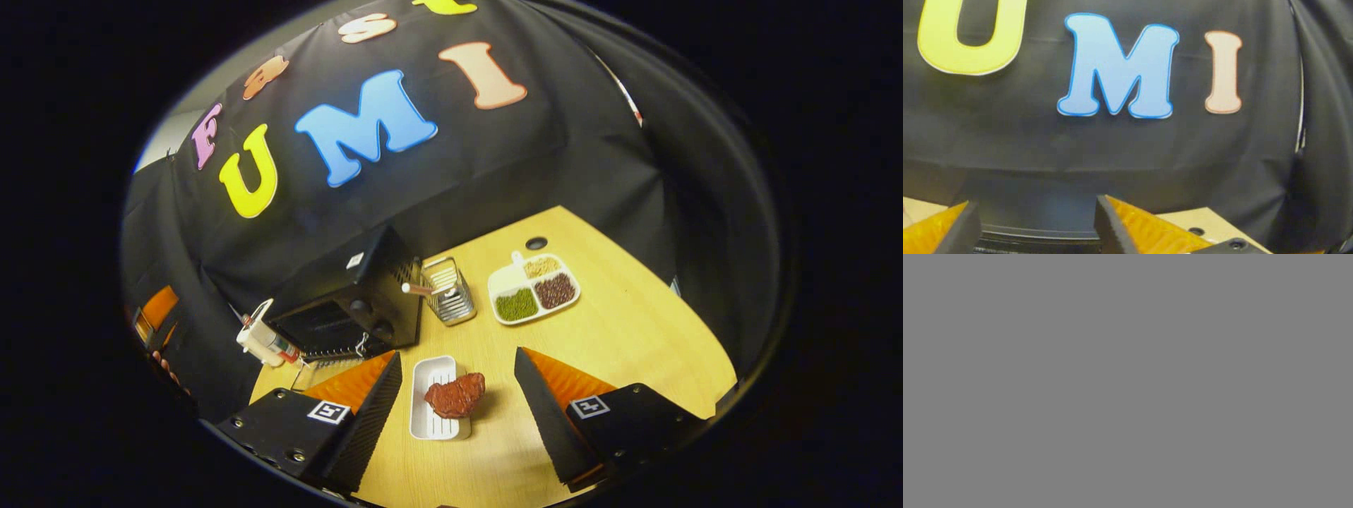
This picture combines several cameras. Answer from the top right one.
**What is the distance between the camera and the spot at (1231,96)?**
893mm.

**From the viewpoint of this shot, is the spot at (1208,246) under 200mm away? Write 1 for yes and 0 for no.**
1

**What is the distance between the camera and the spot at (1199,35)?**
812mm.

